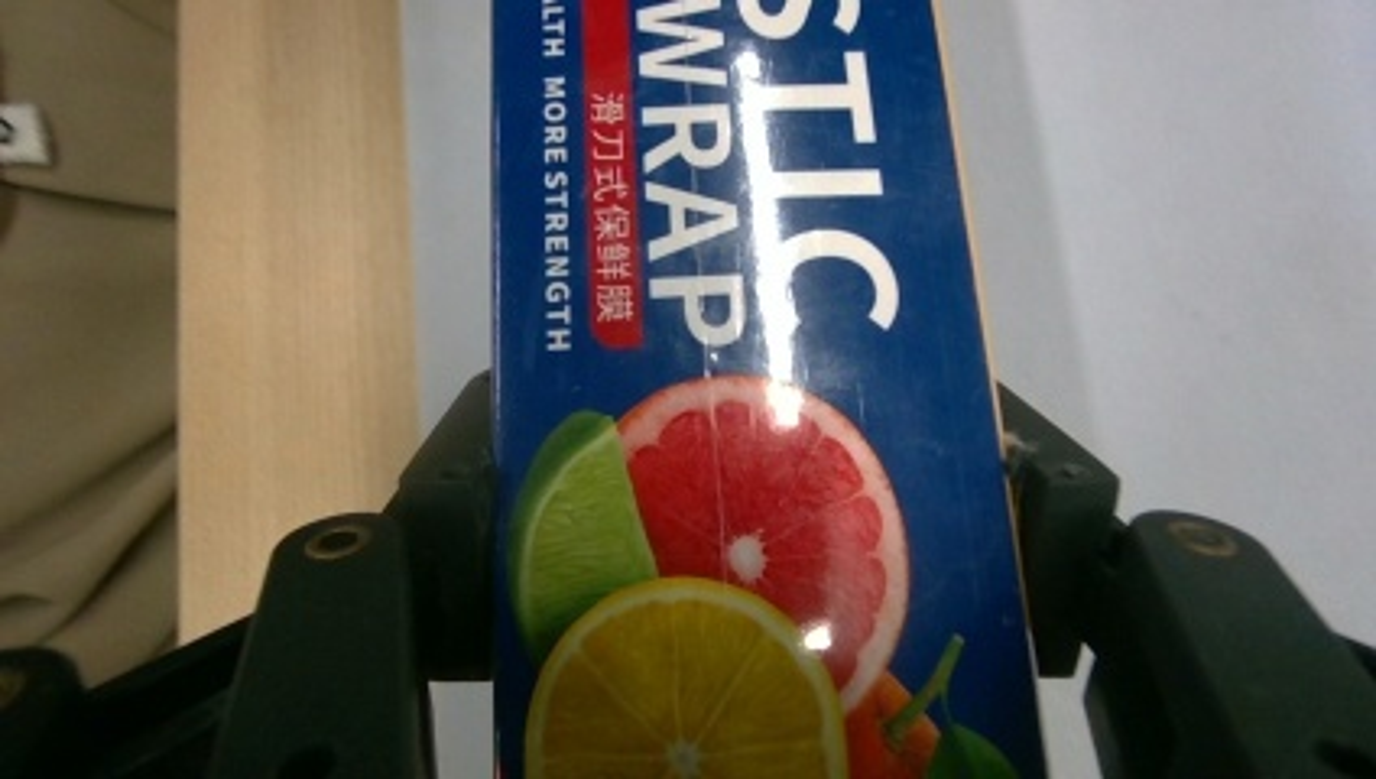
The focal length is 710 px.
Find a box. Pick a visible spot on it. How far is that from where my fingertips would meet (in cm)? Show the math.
Where the fingertips would meet: at (742, 430), depth ≈ 11.2 cm
Box: at (761, 624), depth ≈ 6.1 cm
Forward = object depth - fingertip depth = 6.1 - 11.2 = -5.1 cm
Right of the fingertips ≈ -0.2 cm
Down from the fingertips ≈ 1.4 cm
Distance = √(forward² + right² + down²) = √((-5.1)² + (-0.2)² + 1.4²) = 5.3 cm
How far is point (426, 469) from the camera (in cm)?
6.9
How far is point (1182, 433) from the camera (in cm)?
15.4
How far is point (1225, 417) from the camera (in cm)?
15.4
